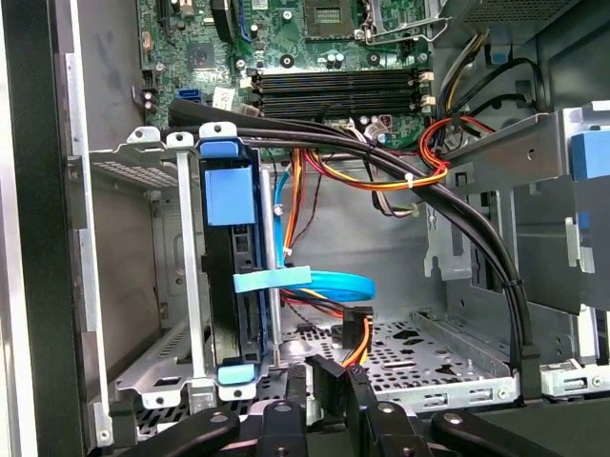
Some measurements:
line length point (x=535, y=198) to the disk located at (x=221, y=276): 23.5 cm
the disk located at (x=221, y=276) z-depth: 18.0 cm
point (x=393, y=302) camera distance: 34.3 cm
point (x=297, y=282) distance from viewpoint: 16.9 cm
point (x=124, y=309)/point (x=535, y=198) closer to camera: point (x=124, y=309)
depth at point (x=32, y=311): 15.4 cm
